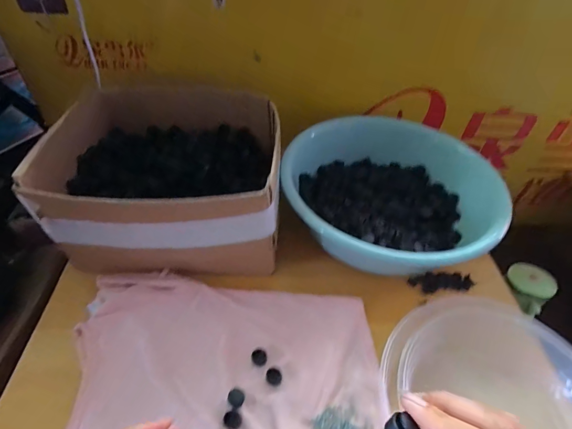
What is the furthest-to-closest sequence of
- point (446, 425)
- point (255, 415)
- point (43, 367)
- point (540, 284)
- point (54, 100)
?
point (540, 284)
point (54, 100)
point (43, 367)
point (255, 415)
point (446, 425)

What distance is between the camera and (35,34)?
0.480 metres

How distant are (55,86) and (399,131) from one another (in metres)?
0.543

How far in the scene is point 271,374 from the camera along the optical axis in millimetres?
361

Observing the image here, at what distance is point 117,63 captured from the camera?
52.6cm

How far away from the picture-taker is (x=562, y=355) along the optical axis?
363mm

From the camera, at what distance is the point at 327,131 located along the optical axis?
52.0 cm

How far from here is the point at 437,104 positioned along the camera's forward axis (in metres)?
0.603

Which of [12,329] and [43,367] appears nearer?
[43,367]

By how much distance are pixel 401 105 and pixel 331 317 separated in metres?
0.404

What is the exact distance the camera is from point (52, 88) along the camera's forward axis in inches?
21.02

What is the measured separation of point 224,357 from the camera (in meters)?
0.381

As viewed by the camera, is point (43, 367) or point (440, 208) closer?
point (43, 367)

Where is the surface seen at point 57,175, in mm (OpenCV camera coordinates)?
(-280, -47, 416)

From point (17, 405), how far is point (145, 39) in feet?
1.604

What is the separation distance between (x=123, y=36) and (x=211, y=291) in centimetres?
39.4

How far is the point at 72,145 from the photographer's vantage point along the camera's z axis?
0.444m

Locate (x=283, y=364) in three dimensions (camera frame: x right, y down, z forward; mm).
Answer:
(-3, 164, 371)

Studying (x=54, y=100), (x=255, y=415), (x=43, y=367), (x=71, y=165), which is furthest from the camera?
(x=54, y=100)

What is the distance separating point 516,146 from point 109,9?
74.4 centimetres

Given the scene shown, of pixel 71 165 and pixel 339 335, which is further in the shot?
pixel 71 165

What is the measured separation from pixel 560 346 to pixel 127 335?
47.6cm

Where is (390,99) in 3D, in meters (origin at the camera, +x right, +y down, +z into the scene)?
(0.184, -0.203, 0.597)
